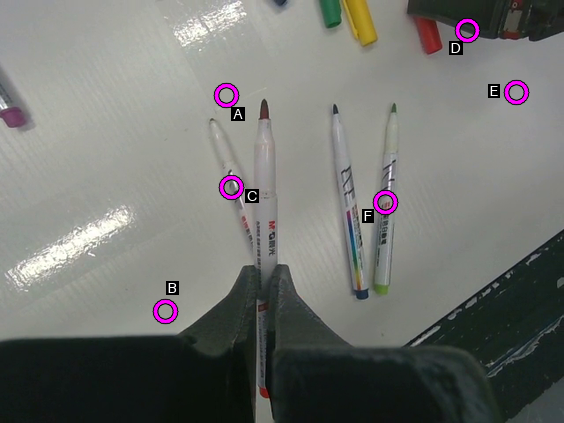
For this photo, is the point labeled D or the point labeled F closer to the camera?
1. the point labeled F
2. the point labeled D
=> 2.
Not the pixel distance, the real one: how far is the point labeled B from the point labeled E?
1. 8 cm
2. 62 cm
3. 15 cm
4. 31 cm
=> 4.
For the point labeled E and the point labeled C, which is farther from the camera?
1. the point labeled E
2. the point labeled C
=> 1.
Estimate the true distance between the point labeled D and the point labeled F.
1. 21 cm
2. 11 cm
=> 2.
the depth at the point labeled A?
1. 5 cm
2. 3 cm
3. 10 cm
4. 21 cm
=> 4.
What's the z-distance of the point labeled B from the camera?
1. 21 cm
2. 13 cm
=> 1.
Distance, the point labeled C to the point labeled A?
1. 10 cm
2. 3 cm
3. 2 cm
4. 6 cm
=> 4.
